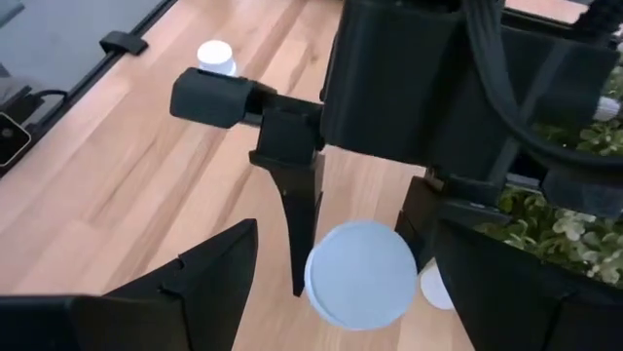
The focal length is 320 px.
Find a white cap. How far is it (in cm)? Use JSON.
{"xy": [215, 54], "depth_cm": 33.3}
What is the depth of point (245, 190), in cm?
33.6
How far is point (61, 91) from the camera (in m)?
0.377
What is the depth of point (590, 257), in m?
0.162
